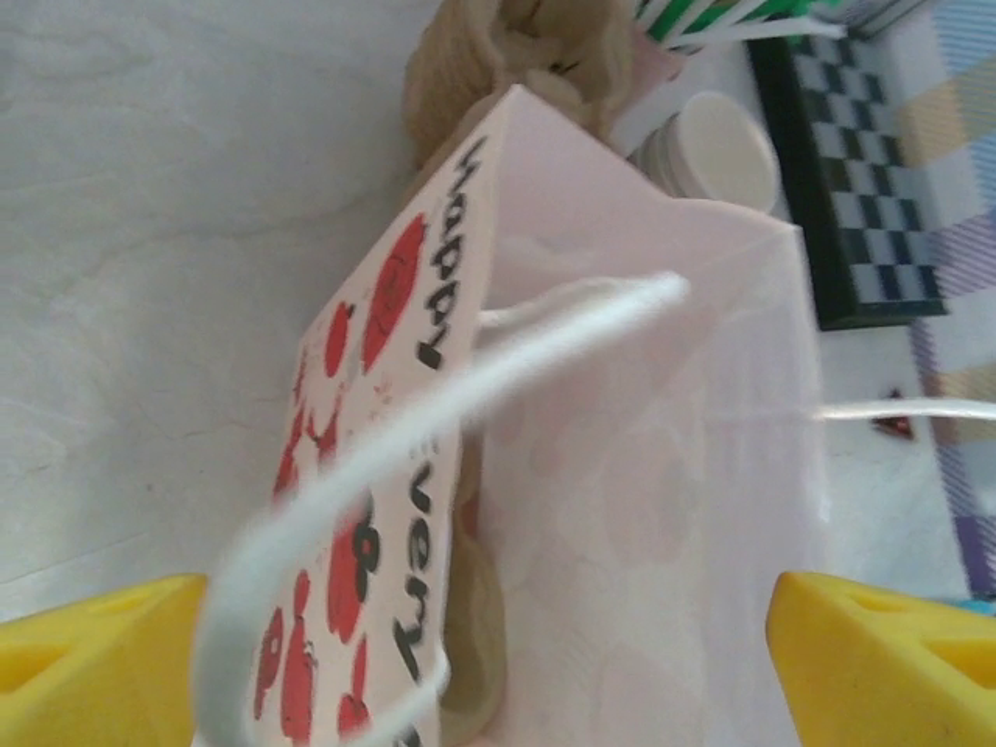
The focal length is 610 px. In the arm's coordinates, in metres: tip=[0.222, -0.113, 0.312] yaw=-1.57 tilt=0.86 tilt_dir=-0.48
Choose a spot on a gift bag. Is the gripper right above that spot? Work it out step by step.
Gift bag: pixel (654, 467)
Going straight down, the gripper lands at: (243, 568)
Gap right in the image ≈ 0.131 m
Gap up in the image ≈ 0.041 m
Image right, in the arm's axes = (cos(yaw), sin(yaw)) = (cos(-1.57), sin(-1.57)) = (0.001, -1.000)
Image up, in the arm's axes = (-sin(yaw), cos(yaw)) = (1.000, 0.001)
Move = gap right · image right + gap up · image up = 0.131 · (0.001, -1.000) + 0.041 · (1.000, 0.001) = (0.041, -0.131) m
Target = tip + move = (0.222, -0.113) + (0.041, -0.131) = (0.263, -0.244) m
Distance to move = √(0.041² + (-0.131)²) = 0.137 m
Lined up (within 0.02 m)? 0.137 ≥ 0.02, so no
